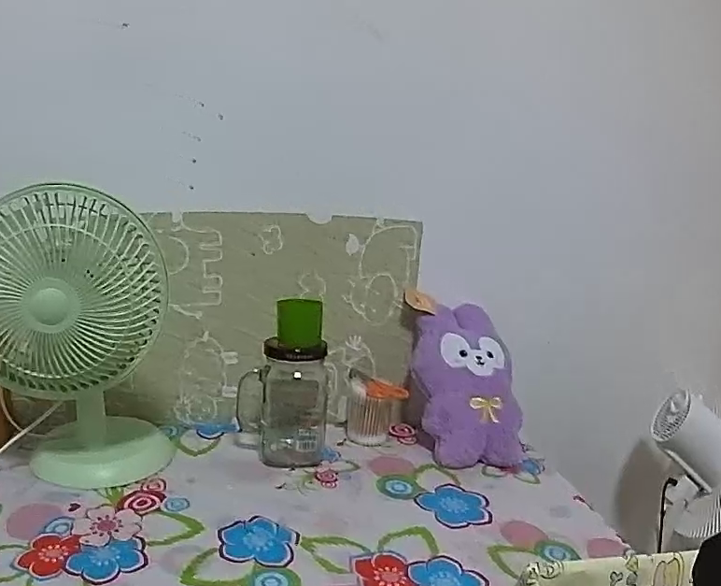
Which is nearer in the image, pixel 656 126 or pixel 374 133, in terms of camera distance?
pixel 374 133

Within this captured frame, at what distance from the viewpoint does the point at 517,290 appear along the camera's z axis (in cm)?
83.6

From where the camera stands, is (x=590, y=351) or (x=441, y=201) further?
(x=590, y=351)

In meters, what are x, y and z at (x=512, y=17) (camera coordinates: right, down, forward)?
(0.246, -0.421, 0.779)

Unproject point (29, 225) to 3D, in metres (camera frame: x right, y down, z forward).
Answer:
(-0.287, -0.074, 0.454)

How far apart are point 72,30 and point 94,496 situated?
1.939 feet

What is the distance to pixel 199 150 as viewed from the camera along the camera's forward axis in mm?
703

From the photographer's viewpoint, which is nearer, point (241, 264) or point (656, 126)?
point (241, 264)

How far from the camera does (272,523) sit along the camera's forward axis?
512mm

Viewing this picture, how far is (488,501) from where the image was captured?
0.598 metres

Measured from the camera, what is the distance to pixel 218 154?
2.327 feet

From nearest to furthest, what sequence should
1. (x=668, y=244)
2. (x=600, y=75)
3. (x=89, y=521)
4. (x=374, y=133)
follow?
(x=89, y=521) < (x=374, y=133) < (x=600, y=75) < (x=668, y=244)

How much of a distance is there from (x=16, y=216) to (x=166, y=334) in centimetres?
30.9

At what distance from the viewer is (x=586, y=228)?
852 mm

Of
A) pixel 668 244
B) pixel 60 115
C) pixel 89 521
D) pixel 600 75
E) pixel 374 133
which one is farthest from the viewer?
pixel 668 244

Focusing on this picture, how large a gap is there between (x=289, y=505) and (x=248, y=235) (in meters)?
0.350

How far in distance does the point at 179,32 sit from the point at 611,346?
0.782 metres

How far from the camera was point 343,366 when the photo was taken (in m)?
0.789

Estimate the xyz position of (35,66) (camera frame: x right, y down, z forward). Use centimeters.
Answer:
(-39.0, -32.4, 62.9)

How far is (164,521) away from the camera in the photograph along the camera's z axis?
49.3 cm

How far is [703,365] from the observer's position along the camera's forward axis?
37.64 inches

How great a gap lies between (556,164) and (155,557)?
749 mm

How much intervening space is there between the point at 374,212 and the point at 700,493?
0.669 meters
